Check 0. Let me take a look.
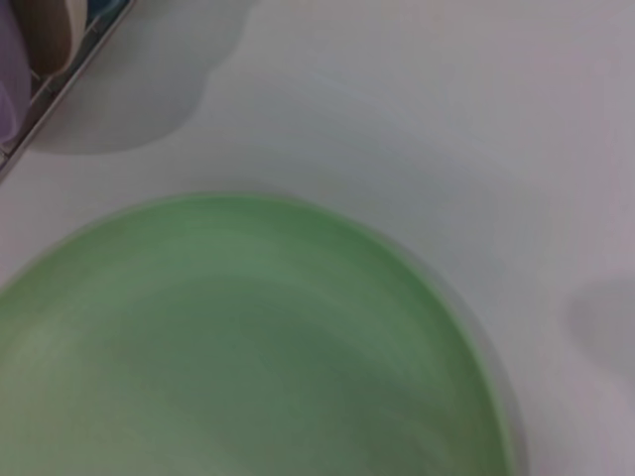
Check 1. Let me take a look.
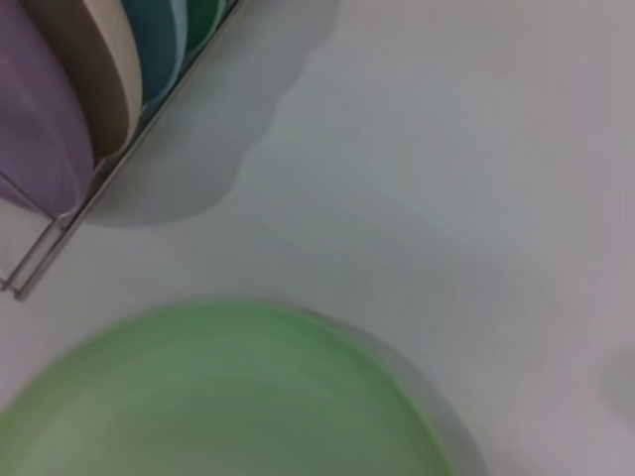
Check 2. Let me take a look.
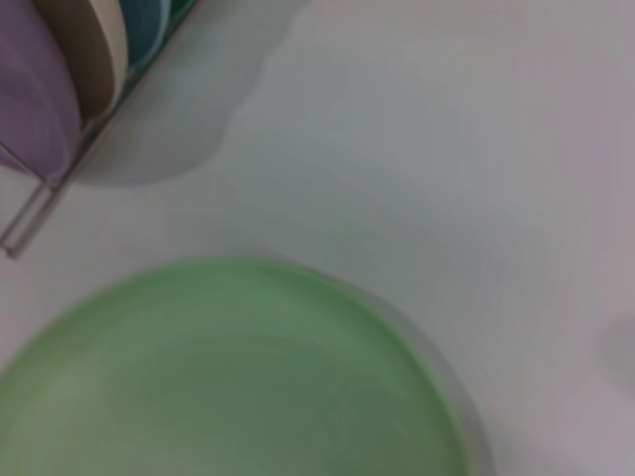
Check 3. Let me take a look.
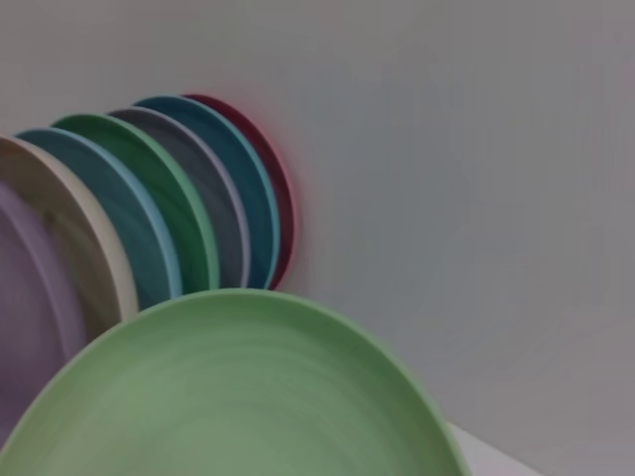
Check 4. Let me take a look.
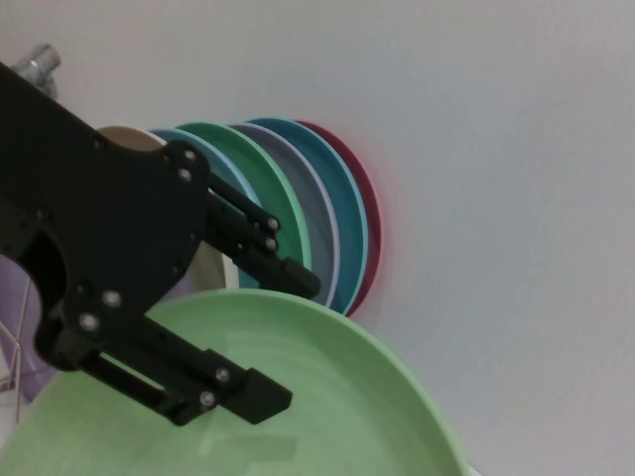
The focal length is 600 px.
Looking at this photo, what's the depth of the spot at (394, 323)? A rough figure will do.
Approximately 51cm.
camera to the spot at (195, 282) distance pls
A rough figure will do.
Approximately 36cm.
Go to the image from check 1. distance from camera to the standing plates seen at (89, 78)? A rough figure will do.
Approximately 23cm.
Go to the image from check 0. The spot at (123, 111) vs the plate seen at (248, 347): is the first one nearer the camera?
No.
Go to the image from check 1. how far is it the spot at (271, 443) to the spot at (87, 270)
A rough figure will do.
Approximately 12cm.
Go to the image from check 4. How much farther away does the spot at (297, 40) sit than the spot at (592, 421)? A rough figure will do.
Approximately 11cm.
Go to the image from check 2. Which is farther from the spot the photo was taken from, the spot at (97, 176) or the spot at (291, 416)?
The spot at (97, 176).
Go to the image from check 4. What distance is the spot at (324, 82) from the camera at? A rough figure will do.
Approximately 51cm.
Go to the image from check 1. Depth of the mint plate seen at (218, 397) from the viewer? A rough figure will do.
Approximately 24cm.
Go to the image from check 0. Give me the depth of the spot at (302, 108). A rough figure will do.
Approximately 26cm.
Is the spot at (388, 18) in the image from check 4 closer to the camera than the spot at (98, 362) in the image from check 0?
No.
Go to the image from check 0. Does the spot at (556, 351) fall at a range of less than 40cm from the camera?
Yes.
